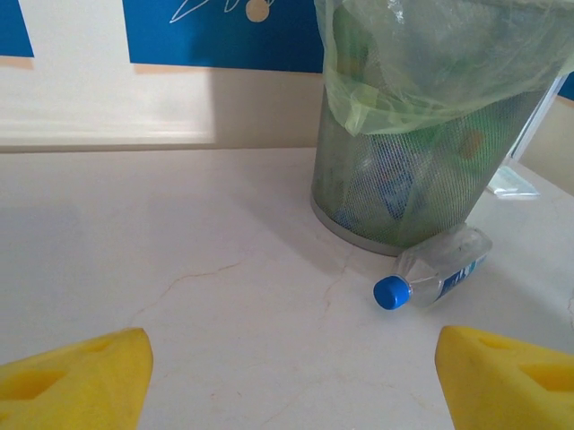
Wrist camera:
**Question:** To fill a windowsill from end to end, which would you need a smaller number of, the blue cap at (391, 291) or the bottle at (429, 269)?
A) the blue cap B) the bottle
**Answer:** B) the bottle

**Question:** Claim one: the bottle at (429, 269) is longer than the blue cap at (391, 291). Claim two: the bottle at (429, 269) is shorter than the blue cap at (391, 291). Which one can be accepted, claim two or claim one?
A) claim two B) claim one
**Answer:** B) claim one

